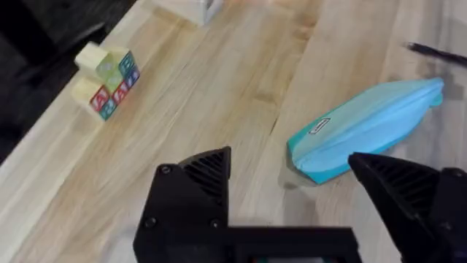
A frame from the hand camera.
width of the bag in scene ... 85 millimeters
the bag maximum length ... 222 millimeters
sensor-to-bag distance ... 313 millimeters
